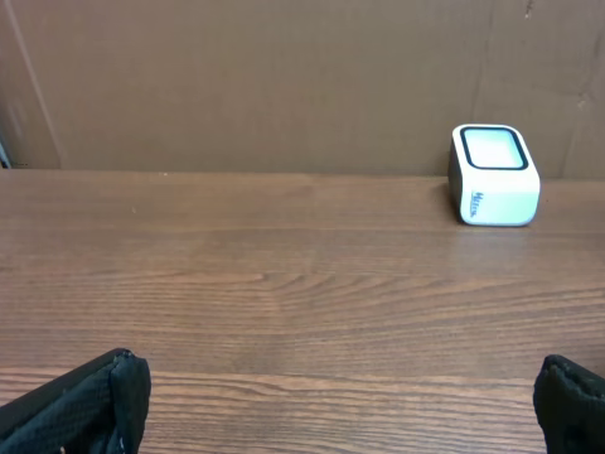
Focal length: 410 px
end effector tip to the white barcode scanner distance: 42.8 cm
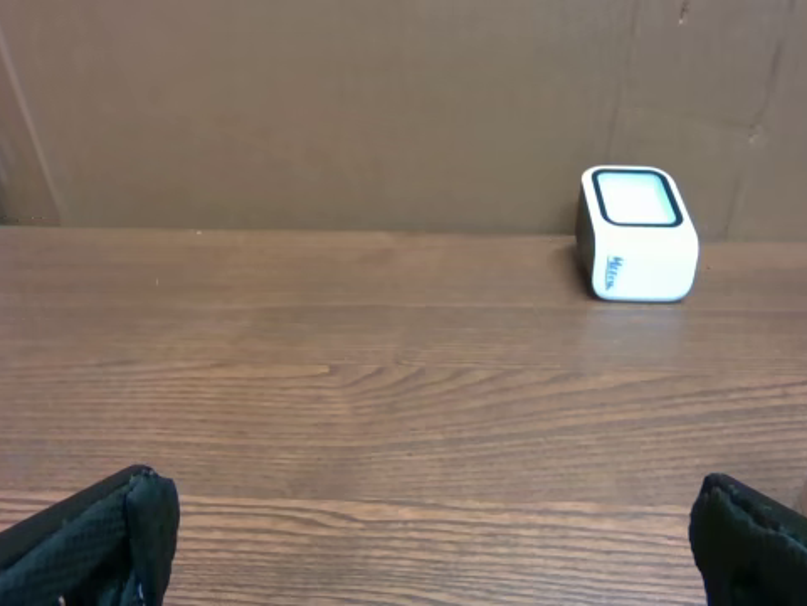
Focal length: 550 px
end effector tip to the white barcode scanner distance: 42.8 cm
